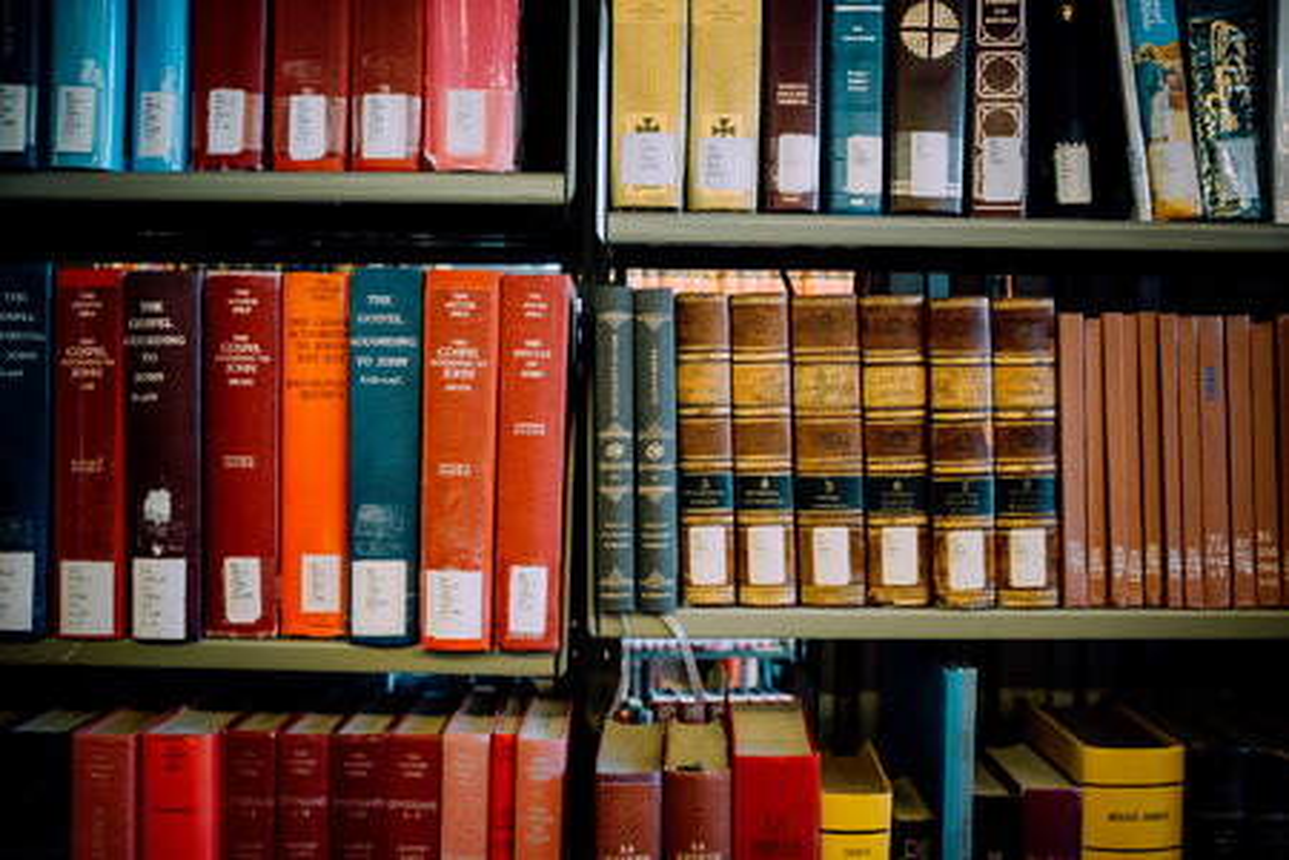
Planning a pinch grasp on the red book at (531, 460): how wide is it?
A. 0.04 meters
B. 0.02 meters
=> A
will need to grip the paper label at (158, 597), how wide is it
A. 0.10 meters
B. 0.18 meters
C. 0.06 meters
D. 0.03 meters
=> D
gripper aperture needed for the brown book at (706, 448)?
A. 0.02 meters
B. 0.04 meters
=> B
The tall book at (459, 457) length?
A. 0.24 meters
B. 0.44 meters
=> A
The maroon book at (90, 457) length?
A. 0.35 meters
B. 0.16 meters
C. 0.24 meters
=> C
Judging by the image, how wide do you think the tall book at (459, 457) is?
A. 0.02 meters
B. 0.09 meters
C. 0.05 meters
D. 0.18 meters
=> C
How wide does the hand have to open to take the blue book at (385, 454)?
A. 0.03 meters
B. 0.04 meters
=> B
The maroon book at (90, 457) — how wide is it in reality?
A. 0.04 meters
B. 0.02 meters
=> A
